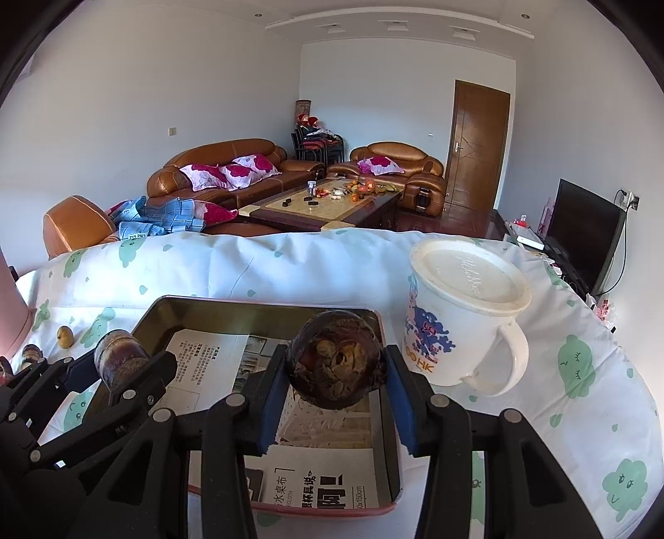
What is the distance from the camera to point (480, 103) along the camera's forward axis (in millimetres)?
2690

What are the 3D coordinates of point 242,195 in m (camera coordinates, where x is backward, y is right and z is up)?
(-2.114, -0.841, 0.825)

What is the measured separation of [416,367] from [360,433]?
0.244 feet

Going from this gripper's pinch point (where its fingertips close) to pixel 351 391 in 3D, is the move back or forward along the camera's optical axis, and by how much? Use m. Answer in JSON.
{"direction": "back", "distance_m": 0.033}

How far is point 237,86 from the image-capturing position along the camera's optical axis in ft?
8.05

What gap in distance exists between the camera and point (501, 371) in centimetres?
14.3

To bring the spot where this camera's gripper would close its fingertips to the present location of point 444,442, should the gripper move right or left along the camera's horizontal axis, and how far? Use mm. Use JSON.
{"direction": "right", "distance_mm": 29}

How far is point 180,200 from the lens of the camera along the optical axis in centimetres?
128.6

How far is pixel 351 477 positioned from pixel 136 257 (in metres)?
0.32

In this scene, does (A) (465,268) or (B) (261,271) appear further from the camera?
(B) (261,271)

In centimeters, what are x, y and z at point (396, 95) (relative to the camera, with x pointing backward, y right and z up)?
(-311.3, 96.8, 298.5)

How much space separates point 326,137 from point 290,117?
86.4cm

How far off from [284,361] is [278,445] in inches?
3.43

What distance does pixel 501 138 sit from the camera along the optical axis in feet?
9.38

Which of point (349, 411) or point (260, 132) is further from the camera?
point (260, 132)

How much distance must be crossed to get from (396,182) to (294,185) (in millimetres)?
1242

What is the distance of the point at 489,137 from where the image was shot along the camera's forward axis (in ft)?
9.66

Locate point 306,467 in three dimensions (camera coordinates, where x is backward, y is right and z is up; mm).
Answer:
(-133, -18, -117)

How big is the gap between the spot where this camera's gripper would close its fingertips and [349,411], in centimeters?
7.2

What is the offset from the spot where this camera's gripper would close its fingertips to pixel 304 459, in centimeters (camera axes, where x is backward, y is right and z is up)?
(-0.9, -2.1, -7.8)

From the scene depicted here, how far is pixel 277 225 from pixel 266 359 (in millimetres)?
1287

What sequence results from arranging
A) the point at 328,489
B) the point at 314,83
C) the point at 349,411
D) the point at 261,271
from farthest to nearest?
the point at 314,83 → the point at 261,271 → the point at 349,411 → the point at 328,489

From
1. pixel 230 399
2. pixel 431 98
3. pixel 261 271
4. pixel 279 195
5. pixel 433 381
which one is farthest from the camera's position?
pixel 431 98

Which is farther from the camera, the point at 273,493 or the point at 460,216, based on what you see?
the point at 460,216

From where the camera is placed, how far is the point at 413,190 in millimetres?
2837

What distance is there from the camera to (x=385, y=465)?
0.14m

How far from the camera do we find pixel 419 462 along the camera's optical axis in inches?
5.38
